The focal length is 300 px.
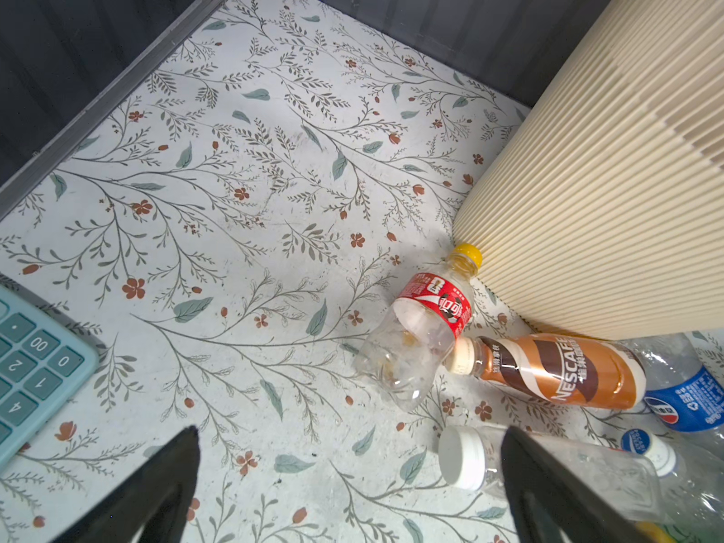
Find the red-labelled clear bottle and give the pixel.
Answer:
(421,338)

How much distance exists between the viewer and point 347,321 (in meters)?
0.290

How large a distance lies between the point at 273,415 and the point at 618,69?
0.311m

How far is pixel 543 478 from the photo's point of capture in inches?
3.00

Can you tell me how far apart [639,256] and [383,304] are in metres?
0.195

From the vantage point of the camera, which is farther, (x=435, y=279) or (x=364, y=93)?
(x=364, y=93)

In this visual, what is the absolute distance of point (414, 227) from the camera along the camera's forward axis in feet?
1.142

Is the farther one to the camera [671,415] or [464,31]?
[464,31]

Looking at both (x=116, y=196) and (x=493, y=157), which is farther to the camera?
(x=493, y=157)

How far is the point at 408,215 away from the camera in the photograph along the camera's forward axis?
352 millimetres

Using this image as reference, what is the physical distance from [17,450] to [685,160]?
0.425 metres

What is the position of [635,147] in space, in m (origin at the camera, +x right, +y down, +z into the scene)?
(0.155, -0.066, 0.180)

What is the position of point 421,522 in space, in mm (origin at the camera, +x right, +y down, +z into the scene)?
(47, 188, 246)

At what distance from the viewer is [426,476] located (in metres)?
0.259

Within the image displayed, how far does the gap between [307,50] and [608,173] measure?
38.3 cm

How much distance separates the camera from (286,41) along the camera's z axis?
0.406m

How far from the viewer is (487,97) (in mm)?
467

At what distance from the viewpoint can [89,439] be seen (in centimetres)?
21.1
